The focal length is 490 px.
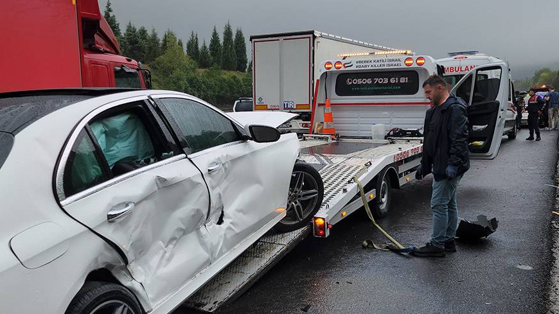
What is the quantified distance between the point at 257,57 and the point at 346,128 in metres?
6.63

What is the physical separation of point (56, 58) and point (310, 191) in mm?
3941

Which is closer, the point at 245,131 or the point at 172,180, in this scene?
the point at 172,180

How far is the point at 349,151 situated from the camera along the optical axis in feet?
25.1

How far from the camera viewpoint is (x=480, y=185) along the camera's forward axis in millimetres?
9155

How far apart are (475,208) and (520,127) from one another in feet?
54.0

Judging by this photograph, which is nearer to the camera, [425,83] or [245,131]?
[245,131]

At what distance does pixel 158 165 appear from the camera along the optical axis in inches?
116

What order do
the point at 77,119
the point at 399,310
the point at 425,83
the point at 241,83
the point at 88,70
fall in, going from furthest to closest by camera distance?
the point at 241,83
the point at 88,70
the point at 425,83
the point at 399,310
the point at 77,119

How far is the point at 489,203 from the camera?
300 inches

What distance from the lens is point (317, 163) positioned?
6.68 meters

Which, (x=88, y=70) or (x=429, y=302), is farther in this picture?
(x=88, y=70)

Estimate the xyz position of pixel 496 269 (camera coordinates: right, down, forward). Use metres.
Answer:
(2.07, 1.08, 4.75)

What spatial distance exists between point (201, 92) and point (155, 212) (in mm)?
67516

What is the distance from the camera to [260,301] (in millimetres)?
4084

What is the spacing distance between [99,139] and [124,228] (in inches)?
21.9

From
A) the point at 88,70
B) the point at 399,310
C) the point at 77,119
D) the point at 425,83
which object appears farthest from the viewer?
the point at 88,70

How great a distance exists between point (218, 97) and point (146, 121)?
7003cm

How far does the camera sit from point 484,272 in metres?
4.68

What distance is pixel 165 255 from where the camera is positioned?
285cm

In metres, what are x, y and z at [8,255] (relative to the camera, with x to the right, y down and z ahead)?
(-1.06, 0.38, 1.88)

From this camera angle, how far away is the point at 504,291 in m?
4.23

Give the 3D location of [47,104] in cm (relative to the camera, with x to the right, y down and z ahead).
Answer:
(-129, -29, 271)
